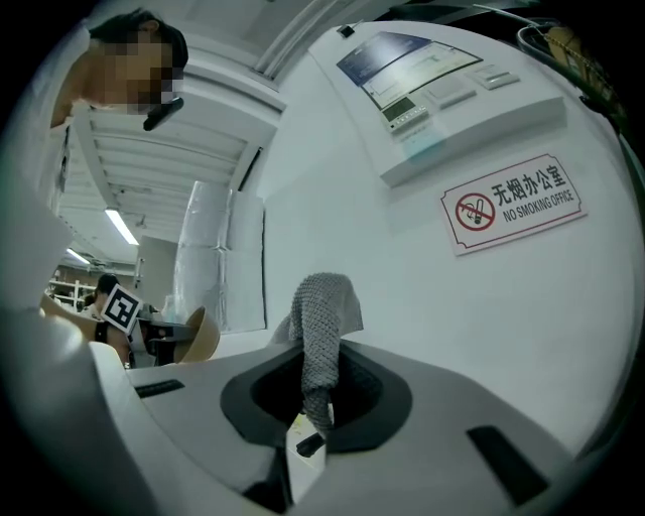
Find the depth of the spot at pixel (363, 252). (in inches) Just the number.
13.2
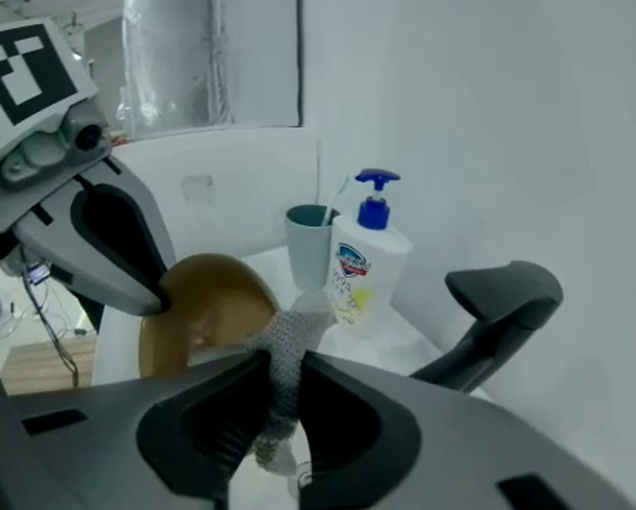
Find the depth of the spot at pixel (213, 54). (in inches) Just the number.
11.4
